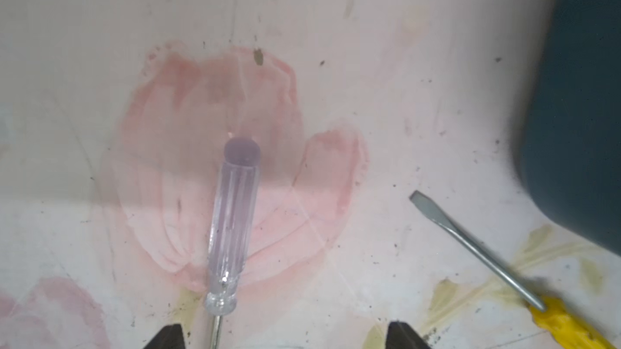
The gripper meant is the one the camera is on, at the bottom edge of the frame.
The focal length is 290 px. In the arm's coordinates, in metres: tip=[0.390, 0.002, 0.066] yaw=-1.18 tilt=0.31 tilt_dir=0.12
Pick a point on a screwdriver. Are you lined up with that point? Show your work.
Screwdriver: pixel (575, 335)
Going straight down, the gripper lands at: (277, 266)
Error right in the image ~ 0.153 m
Error up in the image ~ -0.036 m
Image right, in the arm's axes = (cos(yaw), sin(yaw)) = (cos(-1.18), sin(-1.18)) = (0.381, -0.925)
Image up, in the arm's axes = (-sin(yaw), cos(yaw)) = (0.925, 0.381)
Move = error right * image right + error up * image up = 0.153 * (0.381, -0.925) + (-0.036) * (0.925, 0.381) = (0.025, -0.155) m
New position = tip + move = (0.390, 0.002) + (0.025, -0.155) = (0.415, -0.153) m
Length of the move = sqrt(0.025**2 + (-0.155)**2) = 0.157 m
Lined up (within 0.02 m)? 0.157 >= 0.02, so no
